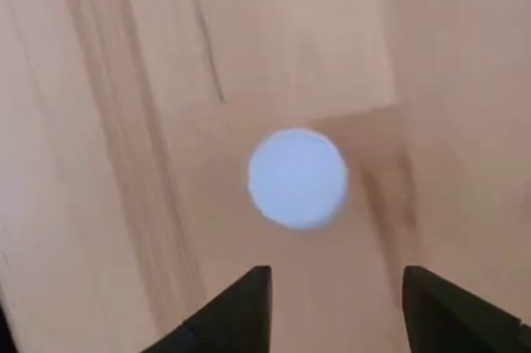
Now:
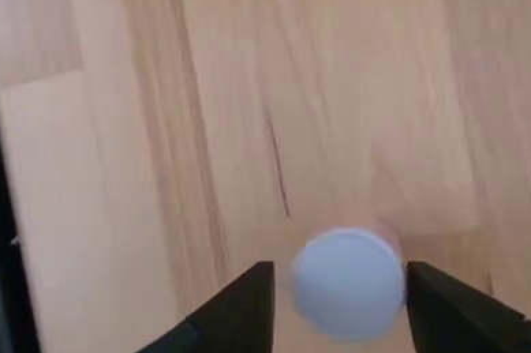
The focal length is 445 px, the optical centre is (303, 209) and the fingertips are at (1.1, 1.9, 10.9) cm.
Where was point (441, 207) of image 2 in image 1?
[361, 88]
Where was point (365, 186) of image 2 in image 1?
[293, 70]
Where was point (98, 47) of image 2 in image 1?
out of view
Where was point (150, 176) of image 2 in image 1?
[82, 69]
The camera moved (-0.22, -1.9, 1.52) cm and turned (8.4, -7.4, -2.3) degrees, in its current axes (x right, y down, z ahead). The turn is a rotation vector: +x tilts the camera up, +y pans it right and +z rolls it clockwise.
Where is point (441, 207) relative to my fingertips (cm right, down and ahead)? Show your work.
Same point in image 1: (361, 88)
Lens distortion: small
With the camera's turn undone = (361, 88) rotated by (-8.4, 7.4, 2.3) degrees = (422, 157)
Shift in y = 157 - 207 = -50 px
Pixels from centre = 157 - 209 = -52 px
Depth = (focal length * move down - pixels from centre * move ahead) / shift = (445 * (-1.9) - (-52) * 1.52) / (-50) = (-845.5 - (-79.04)) / (-50) = -766.46 / (-50) = 15.3 cm
Right of the camera = (x - centre x) * depth / focal length = (441 - 303) * 15.3 / 445 = 4.7 cm
Down from the camera = (y - centre y) * depth / focal length = (207 - 209) * 15.3 / 445 = -0.1 cm
From the fingertips = (right, down, depth) - fingertips = (4.7, -0.1, 15.3) - (1.1, 1.9, 10.9) = (3.6, -2.0, 4.4) cm
If I closed now, would that point be between the fingertips? no
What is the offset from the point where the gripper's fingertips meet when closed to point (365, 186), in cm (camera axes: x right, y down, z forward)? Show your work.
Same point in image 1: (293, 70)
Lens distortion: small
With the camera's turn undone = (293, 70) rotated by (-8.4, 7.4, 2.3) degrees = (354, 139)
Shift in y = 139 - 186 = -47 px
Pixels from centre = 139 - 209 = -70 px
Depth = (focal length * move down - pixels from centre * move ahead) / shift = (445 * (-1.9) - (-70) * 1.52) / (-47) = (-845.5 - (-106.4)) / (-47) = -739.1 / (-47) = 15.7 cm
Right of the camera = (x - centre x) * depth / focal length = (365 - 303) * 15.7 / 445 = 2.2 cm
Down from the camera = (y - centre y) * depth / focal length = (186 - 209) * 15.7 / 445 = -0.8 cm
From the fingertips = (right, down, depth) - fingertips = (2.2, -0.8, 15.7) - (1.1, 1.9, 10.9) = (1.1, -2.7, 4.8) cm
If I closed now, would that point be between the fingertips? no
